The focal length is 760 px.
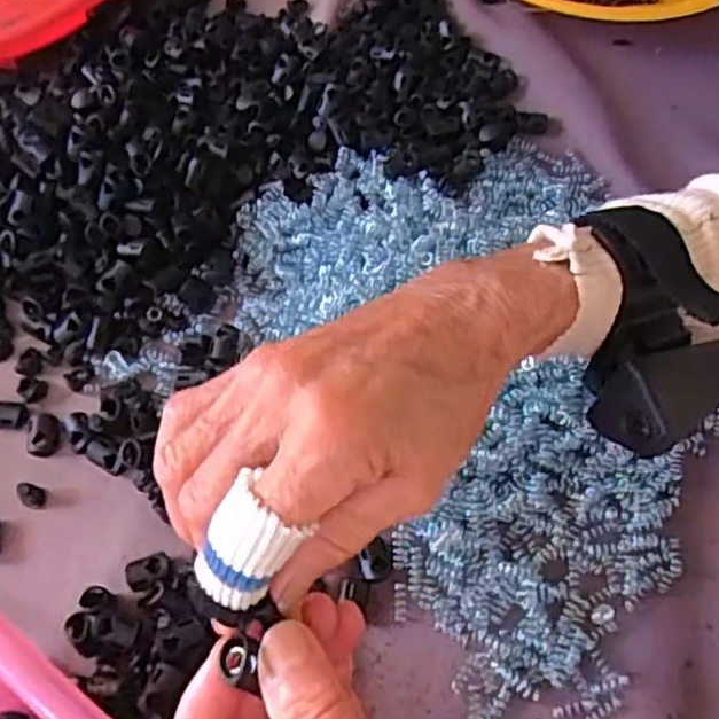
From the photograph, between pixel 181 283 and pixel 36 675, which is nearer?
pixel 36 675

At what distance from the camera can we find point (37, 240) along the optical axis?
16.22 inches

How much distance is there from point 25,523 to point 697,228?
0.34 metres

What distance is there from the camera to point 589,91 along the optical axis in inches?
18.92

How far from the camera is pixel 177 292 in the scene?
16.41 inches

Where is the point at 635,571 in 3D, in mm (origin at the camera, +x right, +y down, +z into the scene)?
(129, 96, 358)

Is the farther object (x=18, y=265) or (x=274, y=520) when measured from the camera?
(x=18, y=265)

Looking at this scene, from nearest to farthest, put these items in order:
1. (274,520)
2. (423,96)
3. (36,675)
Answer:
1. (274,520)
2. (36,675)
3. (423,96)

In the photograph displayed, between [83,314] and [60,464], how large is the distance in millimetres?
77

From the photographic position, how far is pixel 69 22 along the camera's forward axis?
0.49 metres

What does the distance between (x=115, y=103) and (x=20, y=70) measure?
0.309ft

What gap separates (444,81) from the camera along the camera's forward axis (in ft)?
1.57

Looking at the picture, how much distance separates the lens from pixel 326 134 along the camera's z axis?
0.44 meters

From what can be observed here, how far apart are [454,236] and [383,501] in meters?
0.21

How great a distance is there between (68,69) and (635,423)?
0.41 meters

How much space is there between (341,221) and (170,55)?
0.16 metres

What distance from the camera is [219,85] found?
1.521 feet

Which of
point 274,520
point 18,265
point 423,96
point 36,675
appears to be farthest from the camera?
point 423,96

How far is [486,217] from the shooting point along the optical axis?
1.359 feet

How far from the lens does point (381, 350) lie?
226 mm

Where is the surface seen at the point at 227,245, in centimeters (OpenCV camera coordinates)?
(-7.2, -6.5, 42.1)

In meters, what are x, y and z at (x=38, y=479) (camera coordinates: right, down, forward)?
(-0.158, 0.057, 0.392)

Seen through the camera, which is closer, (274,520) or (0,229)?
(274,520)
